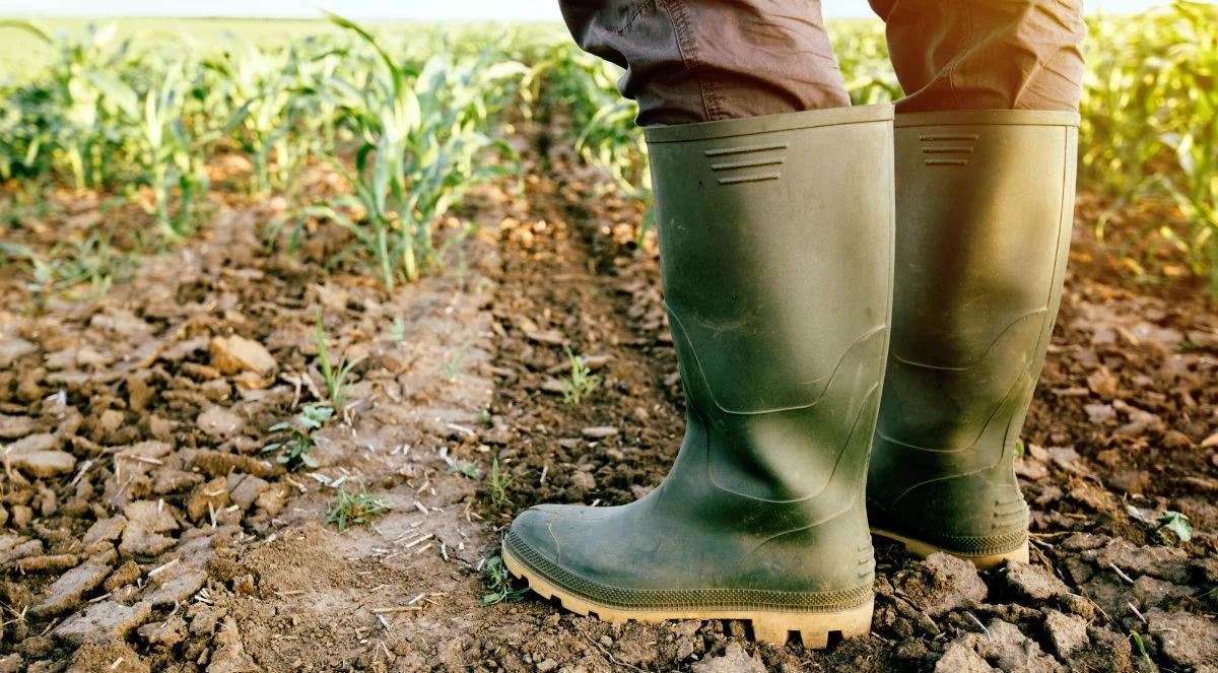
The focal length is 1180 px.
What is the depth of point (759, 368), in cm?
86.3
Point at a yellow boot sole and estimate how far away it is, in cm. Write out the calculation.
Pixel: (759, 618)
Opposite edges: (511, 570), (865, 632)
Apparent span = √((865 - 511)² + (632 - 570)²) = 359 px
Real span ≈ 28.4 cm
Distance = focal length × real span / apparent span = 1180 × 28.4 / 359 = 93.3 cm
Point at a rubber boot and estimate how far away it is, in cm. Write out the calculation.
Pixel: (751, 388)
Opposite edges: (696, 618), (817, 114)
Apparent span = √((817 - 696)² + (618 - 114)²) = 518 px
Real span ≈ 38.5 cm
Distance = focal length × real span / apparent span = 1180 × 38.5 / 518 = 87.7 cm
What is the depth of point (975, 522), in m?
1.021
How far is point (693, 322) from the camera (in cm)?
87.9
